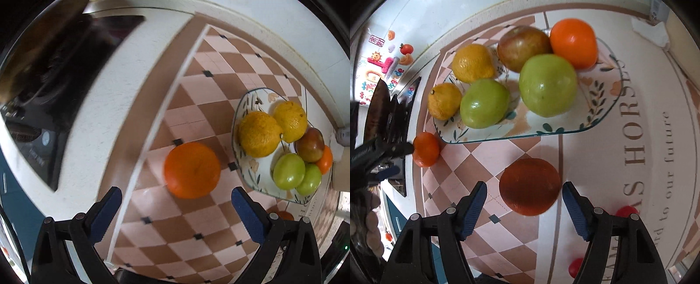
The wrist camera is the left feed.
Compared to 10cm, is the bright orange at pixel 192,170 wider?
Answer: no
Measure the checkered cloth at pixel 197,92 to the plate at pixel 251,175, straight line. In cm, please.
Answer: around 13.9cm
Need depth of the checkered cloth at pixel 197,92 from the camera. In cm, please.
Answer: around 17.7cm
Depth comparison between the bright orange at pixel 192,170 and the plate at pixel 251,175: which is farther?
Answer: the plate
